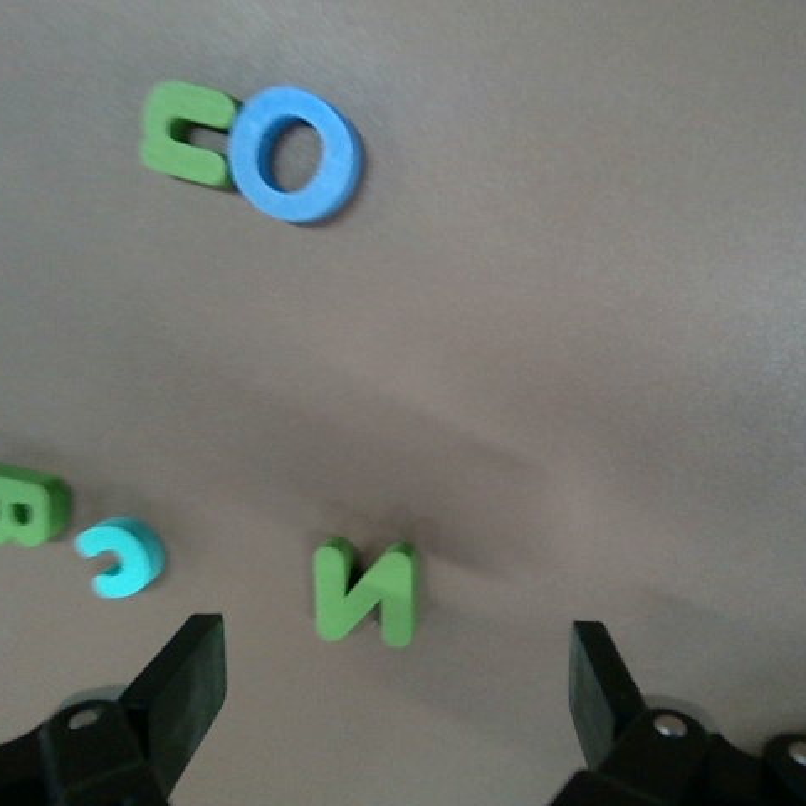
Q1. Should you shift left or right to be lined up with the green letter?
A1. left

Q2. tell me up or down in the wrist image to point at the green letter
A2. up

